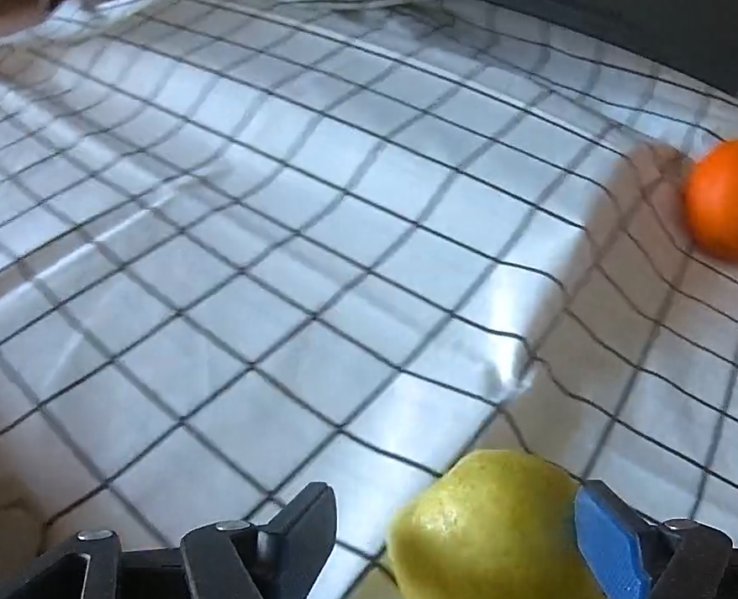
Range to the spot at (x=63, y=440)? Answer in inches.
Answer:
Around 8.8 inches
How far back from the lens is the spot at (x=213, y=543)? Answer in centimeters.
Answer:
Around 9.2 centimeters
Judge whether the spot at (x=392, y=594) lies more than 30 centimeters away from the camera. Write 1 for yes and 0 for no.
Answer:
0
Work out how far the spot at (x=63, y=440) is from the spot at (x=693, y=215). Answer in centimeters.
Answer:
Around 35.4 centimeters
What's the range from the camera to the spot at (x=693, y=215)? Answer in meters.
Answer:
Around 0.342 meters
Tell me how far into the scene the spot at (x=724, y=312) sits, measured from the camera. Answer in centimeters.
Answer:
Around 31.8 centimeters
